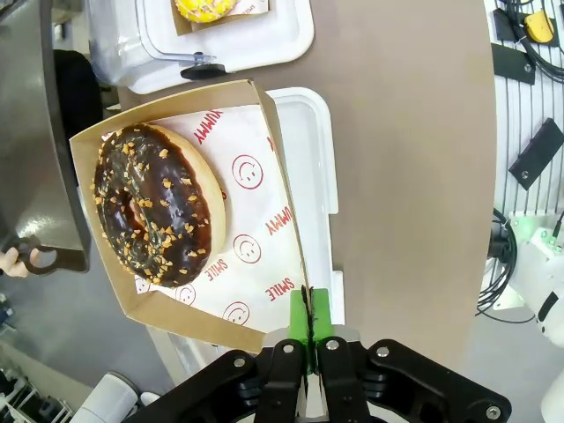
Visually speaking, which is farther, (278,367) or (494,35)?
(494,35)

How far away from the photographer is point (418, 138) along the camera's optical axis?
0.409 m

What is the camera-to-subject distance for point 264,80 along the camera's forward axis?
1.382ft

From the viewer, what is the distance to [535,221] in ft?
1.703

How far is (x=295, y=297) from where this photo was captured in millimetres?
146

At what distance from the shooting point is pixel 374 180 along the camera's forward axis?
445mm

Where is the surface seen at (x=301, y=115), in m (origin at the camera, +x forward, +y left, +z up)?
(0.420, -0.028, 0.136)

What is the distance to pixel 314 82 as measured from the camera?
0.410m

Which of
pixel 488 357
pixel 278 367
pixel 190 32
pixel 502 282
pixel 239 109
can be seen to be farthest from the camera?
pixel 488 357

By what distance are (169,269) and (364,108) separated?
35.3 cm

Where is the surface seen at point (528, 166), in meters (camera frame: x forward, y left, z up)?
(0.489, -0.484, 0.096)

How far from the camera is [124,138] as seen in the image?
0.142 m

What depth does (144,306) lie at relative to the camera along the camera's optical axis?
21.0 centimetres

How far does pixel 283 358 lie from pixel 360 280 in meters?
0.433

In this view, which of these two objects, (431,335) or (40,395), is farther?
(40,395)

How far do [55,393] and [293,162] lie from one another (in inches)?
209.63

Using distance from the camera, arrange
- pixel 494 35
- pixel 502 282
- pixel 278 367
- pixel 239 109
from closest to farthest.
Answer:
pixel 278 367 < pixel 239 109 < pixel 494 35 < pixel 502 282

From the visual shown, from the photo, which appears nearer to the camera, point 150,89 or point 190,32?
point 190,32

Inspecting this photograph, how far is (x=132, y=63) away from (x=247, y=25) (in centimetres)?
18.0

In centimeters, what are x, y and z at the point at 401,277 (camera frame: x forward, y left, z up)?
(49.4, -19.7, -10.1)

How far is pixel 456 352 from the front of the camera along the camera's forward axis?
0.530 meters

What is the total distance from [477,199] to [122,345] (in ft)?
8.616

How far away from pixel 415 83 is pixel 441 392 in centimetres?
40.4
